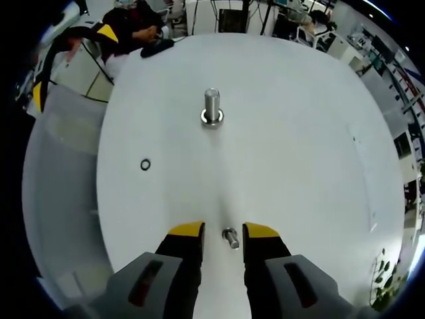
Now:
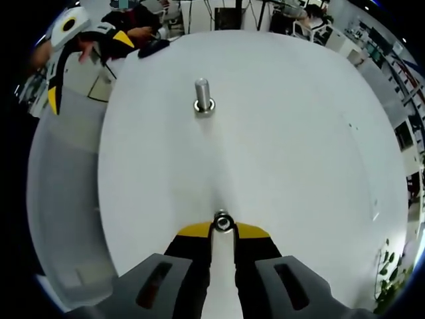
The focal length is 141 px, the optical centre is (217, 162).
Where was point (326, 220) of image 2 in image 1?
[325, 232]
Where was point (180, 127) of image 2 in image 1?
[185, 136]
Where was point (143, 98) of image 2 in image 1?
[146, 101]
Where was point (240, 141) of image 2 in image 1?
[247, 153]
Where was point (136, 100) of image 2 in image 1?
[138, 103]
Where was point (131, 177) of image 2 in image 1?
[133, 186]
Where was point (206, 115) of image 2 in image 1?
[214, 127]
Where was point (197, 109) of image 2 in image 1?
[204, 120]
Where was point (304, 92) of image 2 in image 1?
[309, 103]
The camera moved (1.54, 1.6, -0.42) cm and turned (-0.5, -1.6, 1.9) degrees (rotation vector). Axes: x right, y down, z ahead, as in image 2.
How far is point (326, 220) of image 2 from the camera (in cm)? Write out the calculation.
In image 1: (325, 232)
Lens distortion: too large to triangulate
Estimated depth ~ 17.5 cm
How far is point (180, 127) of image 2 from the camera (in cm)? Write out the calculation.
In image 1: (185, 136)
Lens distortion: small
Corrected for the turn = (185, 136) rotated by (0.5, 1.6, -1.9) degrees = (188, 136)
Shift in y = 136 - 127 = 9 px, too small to triangulate
Estimated depth ~ 22.2 cm
